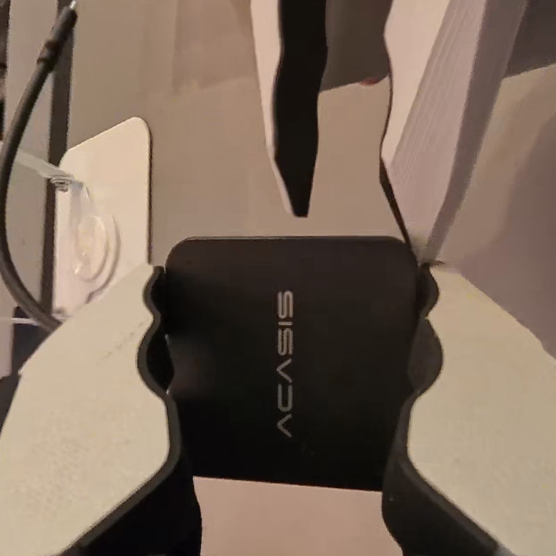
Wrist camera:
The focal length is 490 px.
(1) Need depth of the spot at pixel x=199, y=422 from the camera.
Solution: 0.121 m
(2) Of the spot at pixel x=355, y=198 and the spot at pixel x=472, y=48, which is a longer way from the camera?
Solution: The spot at pixel x=355, y=198
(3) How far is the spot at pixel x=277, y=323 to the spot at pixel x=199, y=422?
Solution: 0.032 m
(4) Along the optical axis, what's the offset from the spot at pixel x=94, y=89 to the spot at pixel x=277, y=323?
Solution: -0.408 m
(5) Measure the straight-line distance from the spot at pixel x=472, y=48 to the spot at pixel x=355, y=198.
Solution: 0.203 m
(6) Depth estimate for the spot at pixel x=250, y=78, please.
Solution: 0.370 m
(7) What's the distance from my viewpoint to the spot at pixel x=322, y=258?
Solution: 0.115 m
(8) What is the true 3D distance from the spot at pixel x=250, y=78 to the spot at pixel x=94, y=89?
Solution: 0.232 m
